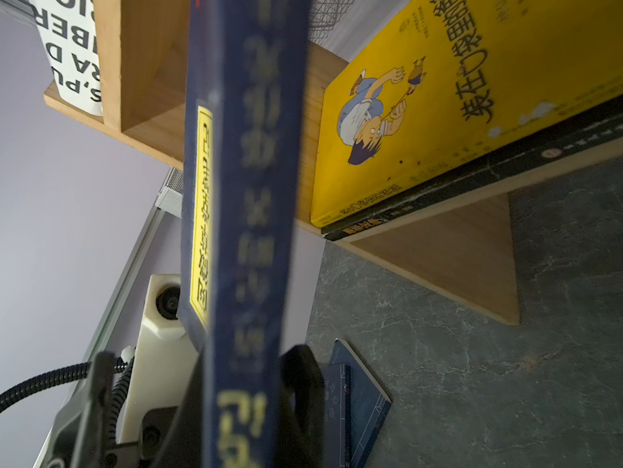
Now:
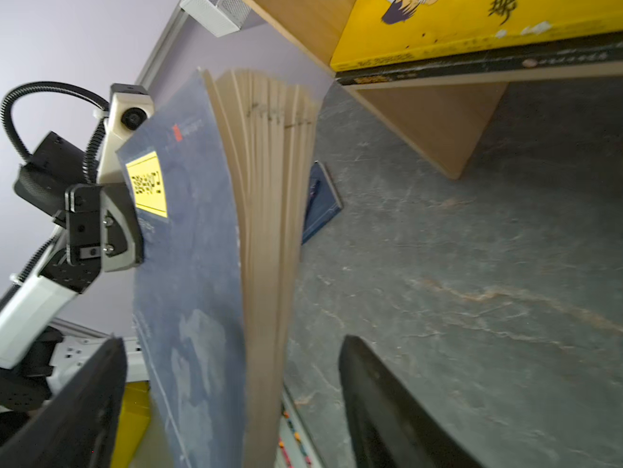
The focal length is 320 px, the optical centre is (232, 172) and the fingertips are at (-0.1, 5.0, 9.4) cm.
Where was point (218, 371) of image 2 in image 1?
out of view
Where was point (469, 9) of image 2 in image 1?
[440, 123]
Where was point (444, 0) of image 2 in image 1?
[406, 125]
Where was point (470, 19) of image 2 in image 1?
[447, 130]
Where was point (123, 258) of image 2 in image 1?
out of view
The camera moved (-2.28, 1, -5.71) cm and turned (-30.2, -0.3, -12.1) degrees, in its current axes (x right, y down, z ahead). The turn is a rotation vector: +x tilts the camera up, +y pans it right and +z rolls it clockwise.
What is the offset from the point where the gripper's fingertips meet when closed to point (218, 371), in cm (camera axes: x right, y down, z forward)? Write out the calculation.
Same point in image 1: out of view, so can't triangulate
Depth by eye ≈ 10.1 cm
Right of the camera ≈ -0.5 cm
Down from the camera ≈ 5.9 cm
From the fingertips = (right, down, depth) − fingertips = (-0.5, 5.9, 10.1) − (-0.1, 5.0, 9.4) = (-0.4, 0.9, 0.7) cm
Between the fingers? maybe
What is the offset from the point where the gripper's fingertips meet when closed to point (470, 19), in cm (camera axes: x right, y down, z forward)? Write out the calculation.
Same point in image 1: (447, 130)
Lens distortion: small
With the camera's turn undone = (447, 130) rotated by (30.2, 0.3, 12.1) degrees = (517, -10)
Shift in x = 517 − 470 = 47 px
Pixels from centre = 517 − 232 = 285 px
Depth = (focal length × move right − pixels from centre × move ahead) / shift = (320 × (-2.28) − 285 × (-5.71)) / 47 = (-729.6 − (-1627.35)) / 47 = 897.75 / 47 = 19.1 cm
Right of the camera ≈ 14.3 cm
Down from the camera ≈ -8.6 cm
From the fingertips = (right, down, depth) − fingertips = (14.3, -8.6, 19.1) − (-0.1, 5.0, 9.4) = (14.4, -13.6, 9.7) cm
Between the fingers? no
